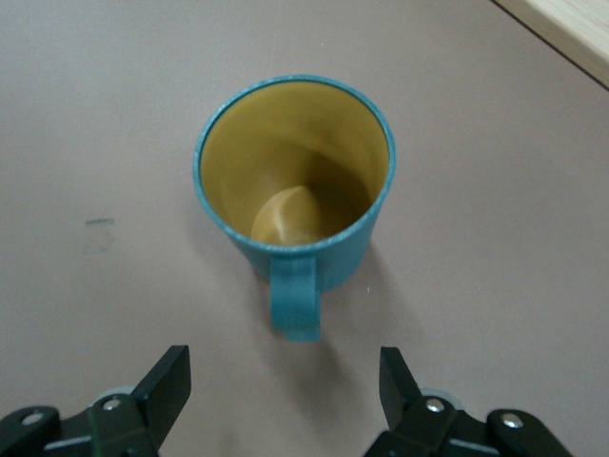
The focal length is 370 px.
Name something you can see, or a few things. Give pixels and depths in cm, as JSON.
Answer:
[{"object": "cup", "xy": [295, 180], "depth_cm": 24.2}]

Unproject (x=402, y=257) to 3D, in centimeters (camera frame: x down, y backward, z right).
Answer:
(1.6, -23.0, 5.9)

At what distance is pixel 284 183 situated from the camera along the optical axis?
242 mm

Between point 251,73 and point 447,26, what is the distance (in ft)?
0.547

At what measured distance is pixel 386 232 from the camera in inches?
9.33

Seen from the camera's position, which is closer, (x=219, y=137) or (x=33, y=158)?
(x=219, y=137)

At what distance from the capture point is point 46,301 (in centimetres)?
23.1

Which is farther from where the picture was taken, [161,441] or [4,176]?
[4,176]

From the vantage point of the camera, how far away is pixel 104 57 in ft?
1.016

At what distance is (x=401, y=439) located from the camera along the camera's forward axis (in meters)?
0.087

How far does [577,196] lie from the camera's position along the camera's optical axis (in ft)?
0.783

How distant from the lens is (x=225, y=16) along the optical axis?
321 mm

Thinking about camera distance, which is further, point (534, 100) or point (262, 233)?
point (534, 100)

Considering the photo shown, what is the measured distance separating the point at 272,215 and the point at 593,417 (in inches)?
8.27

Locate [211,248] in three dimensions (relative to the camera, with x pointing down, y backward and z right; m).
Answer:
(0.010, -0.239, -0.062)

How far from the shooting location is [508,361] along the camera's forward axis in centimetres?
20.4

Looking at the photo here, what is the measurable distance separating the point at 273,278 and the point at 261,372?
0.094m

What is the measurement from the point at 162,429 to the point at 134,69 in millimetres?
285
